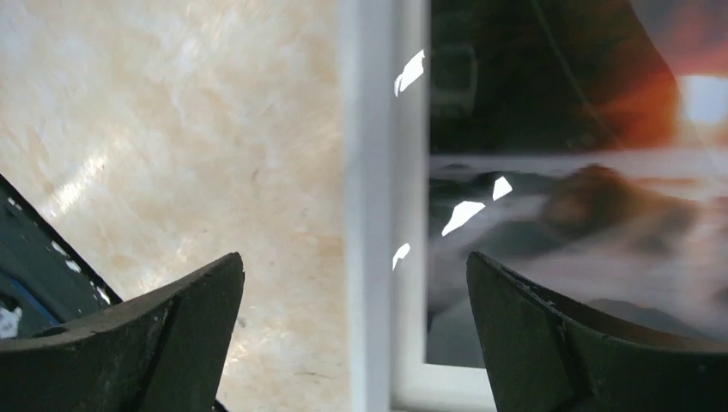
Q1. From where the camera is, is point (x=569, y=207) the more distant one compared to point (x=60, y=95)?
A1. nope

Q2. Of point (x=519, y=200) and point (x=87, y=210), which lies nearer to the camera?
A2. point (x=519, y=200)

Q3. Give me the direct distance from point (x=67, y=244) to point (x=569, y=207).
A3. approx. 354 mm

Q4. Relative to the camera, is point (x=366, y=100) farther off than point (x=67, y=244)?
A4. nope

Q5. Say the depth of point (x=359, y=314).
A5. approx. 255 mm

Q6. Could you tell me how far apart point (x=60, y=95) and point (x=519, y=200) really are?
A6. approx. 297 mm

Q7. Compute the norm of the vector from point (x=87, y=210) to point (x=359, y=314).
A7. approx. 212 mm

